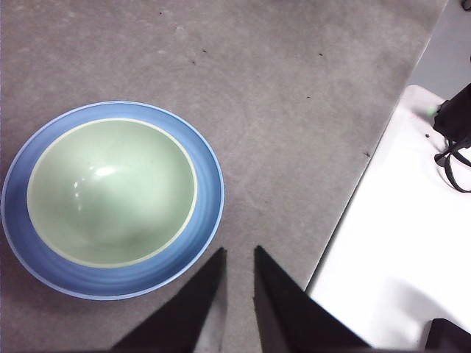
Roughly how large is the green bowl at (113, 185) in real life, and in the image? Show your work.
Actual size ~ 14.2 cm
Edges: (112, 118), (112, 267)
Apparent size = 267 - 118 = 149 px
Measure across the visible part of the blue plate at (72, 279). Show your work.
Actual size ~ 20.6 cm
Edges: (112, 101), (112, 299)
Apparent size = 299 - 101 = 198 px
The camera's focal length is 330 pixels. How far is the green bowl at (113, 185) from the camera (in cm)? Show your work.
Depth = focal length * actual size / apparent size = 330 * 14.2 / 149 = 31.4 cm
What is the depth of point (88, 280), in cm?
29.9
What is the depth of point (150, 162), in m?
0.355
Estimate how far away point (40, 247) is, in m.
0.302
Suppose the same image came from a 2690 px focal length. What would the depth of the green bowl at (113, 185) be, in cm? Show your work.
Depth = focal length * actual size / apparent size = 2690 * 14.2 / 149 = 256.4 cm
